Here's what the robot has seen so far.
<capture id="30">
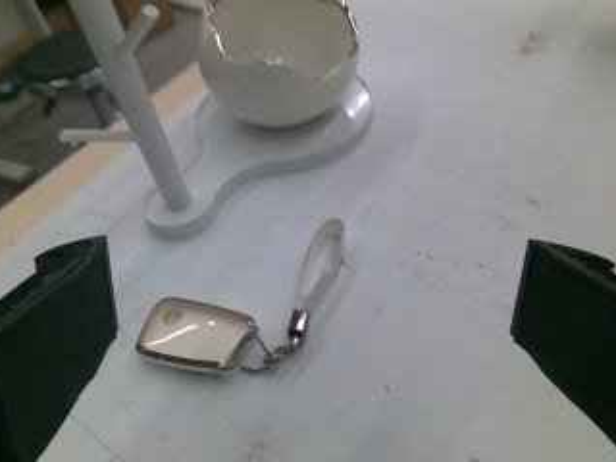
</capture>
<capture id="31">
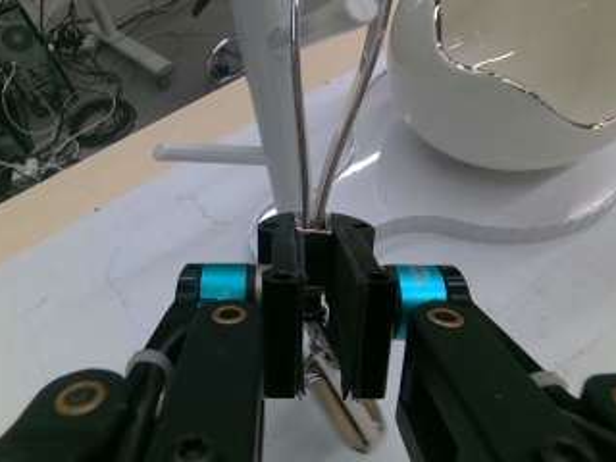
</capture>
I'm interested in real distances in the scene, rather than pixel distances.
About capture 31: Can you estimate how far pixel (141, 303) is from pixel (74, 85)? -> Approximately 1537mm
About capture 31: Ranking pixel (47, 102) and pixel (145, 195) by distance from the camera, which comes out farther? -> Pixel (47, 102)
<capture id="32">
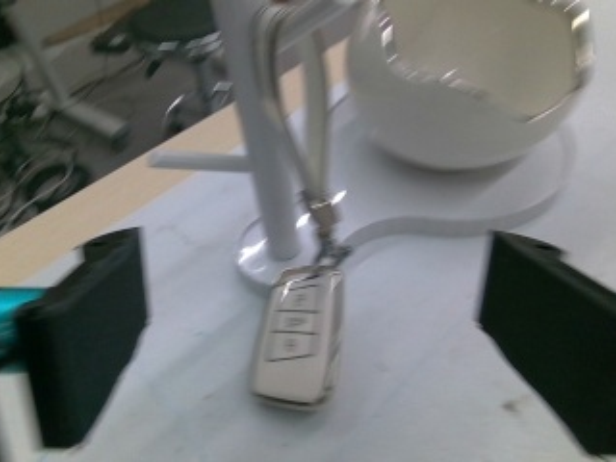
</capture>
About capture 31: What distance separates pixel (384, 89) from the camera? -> Approximately 307mm
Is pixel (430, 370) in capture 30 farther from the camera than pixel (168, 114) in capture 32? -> No
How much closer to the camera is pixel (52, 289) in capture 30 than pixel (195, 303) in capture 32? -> 175mm
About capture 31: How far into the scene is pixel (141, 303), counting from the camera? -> Approximately 233mm
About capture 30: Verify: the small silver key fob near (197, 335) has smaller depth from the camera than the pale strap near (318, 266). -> Yes
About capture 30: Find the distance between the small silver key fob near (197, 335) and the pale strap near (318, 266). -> Approximately 92mm
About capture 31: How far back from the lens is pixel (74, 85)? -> Approximately 1444mm
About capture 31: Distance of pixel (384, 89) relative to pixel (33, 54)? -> Approximately 1395mm
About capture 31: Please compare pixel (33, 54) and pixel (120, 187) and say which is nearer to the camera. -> Pixel (120, 187)
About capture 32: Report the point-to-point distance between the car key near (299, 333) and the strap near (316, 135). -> Approximately 98mm
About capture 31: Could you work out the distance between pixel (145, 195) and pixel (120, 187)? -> Approximately 44mm
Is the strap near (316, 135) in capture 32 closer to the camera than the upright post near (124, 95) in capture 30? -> Yes
